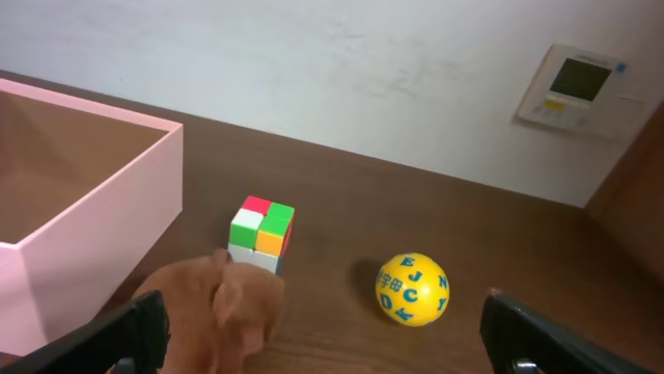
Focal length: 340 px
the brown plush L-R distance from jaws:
67mm to the left
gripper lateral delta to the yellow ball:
68mm to the right
